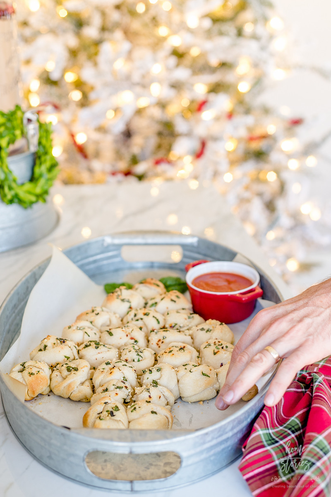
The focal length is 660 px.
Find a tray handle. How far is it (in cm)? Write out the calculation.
Pixel: (149, 238)
Endpoints: (104, 238), (198, 239)
Size in the image = √((198 - 104)² + (239 - 238)²) = 94 px
Real size ≈ 13.1 cm
Distance from the camera = focal length · real size / size in the image = 660 · 13.1 / 94 = 92.0 cm
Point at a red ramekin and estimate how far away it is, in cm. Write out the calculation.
Pixel: (221, 299)
Endpoints: (186, 281), (255, 301)
Size in the image = √((255 - 186)² + (301 - 281)²) = 72 px
Real size ≈ 8.7 cm
Distance from the camera = focal length · real size / size in the image = 660 · 8.7 / 72 = 79.7 cm
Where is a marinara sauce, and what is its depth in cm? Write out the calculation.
Pixel: (221, 282)
Endpoints: (192, 282), (252, 282)
Size in the image = 252 - 192 = 60 px
Real size ≈ 7.6 cm
Distance from the camera = focal length · real size / size in the image = 660 · 7.6 / 60 = 83.6 cm
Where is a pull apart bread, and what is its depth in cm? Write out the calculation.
Pixel: (131, 359)
Endpoints: (14, 377), (232, 343)
Size in the image = √((232 - 14)² + (377 - 343)²) = 221 px
Real size ≈ 24.2 cm
Distance from the camera = focal length · real size / size in the image = 660 · 24.2 / 221 = 72.3 cm
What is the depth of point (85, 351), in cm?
73.3
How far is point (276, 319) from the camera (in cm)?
65.0
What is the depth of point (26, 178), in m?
0.95
